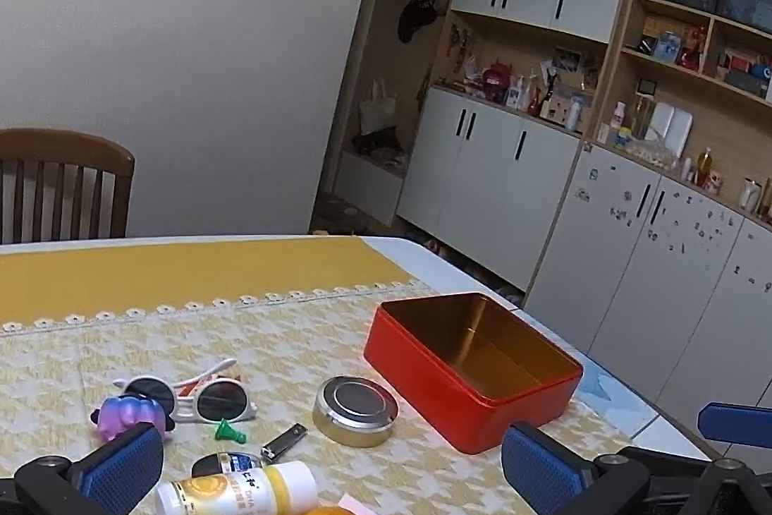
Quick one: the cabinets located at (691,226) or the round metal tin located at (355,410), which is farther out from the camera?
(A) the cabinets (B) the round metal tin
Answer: (A) the cabinets
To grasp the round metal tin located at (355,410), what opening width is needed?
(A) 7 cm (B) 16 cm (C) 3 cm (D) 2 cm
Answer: (A) 7 cm
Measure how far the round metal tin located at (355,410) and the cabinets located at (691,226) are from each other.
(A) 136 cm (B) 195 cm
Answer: (B) 195 cm
